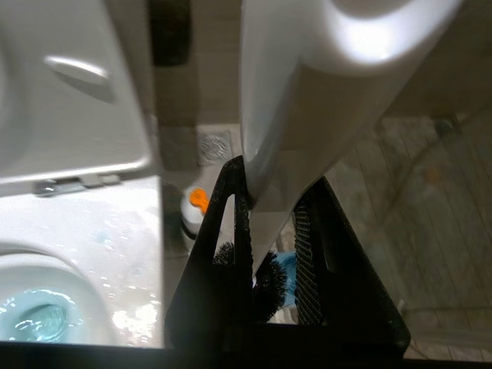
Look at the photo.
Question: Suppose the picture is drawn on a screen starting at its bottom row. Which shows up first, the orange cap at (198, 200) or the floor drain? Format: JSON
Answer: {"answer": "the orange cap"}

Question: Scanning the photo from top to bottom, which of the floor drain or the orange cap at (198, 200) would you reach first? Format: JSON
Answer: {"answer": "the floor drain"}

